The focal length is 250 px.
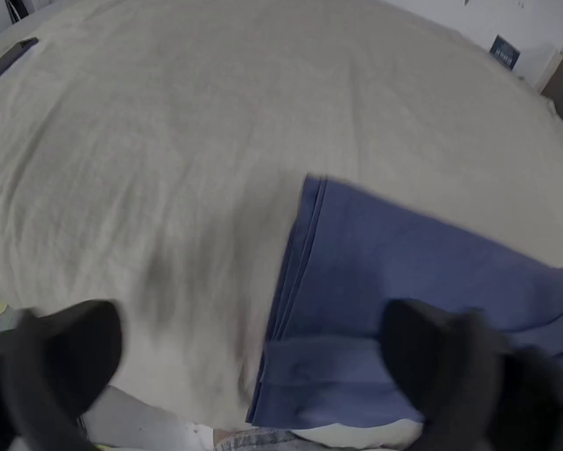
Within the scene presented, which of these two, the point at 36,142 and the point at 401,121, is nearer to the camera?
the point at 36,142

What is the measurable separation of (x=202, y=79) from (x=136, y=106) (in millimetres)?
77

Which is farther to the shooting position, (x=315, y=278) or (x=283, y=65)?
(x=283, y=65)

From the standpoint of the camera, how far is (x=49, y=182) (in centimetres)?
14.6

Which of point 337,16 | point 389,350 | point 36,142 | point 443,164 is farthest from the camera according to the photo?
point 337,16

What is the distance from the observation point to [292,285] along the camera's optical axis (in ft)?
0.54

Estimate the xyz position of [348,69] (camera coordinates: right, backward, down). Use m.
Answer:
(0.094, -0.277, -0.200)

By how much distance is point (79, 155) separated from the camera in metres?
0.16

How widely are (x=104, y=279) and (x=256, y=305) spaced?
10.3 cm

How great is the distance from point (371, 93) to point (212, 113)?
7.65 inches

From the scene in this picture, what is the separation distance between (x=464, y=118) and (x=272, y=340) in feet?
1.31

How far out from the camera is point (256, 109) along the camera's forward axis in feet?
0.71

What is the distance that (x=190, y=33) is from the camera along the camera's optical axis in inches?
10.24

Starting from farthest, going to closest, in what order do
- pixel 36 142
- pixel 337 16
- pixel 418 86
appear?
pixel 337 16, pixel 418 86, pixel 36 142

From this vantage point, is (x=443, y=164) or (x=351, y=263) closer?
(x=351, y=263)

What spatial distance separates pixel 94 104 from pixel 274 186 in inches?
8.12

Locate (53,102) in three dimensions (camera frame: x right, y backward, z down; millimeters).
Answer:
(-255, -173, -128)

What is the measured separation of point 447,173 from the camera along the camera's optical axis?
237 millimetres

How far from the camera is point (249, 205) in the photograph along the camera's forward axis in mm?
179

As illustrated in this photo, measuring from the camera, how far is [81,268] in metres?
0.13

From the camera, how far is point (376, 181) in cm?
21.0

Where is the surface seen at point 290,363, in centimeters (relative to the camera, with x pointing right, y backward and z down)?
(0.8, -14.4, 8.7)

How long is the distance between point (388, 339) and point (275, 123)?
0.19 metres
